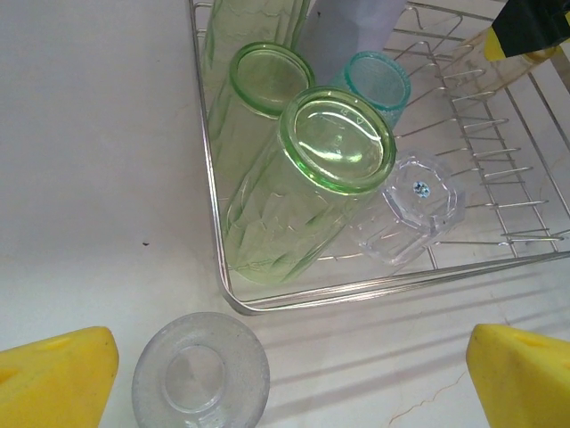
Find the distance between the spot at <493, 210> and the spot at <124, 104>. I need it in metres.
0.418 m or so.
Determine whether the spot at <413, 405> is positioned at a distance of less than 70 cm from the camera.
Yep
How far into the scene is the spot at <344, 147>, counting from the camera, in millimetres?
Around 170 mm.
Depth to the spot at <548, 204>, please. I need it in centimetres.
It's 44.6 cm away.
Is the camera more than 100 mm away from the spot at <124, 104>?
Yep
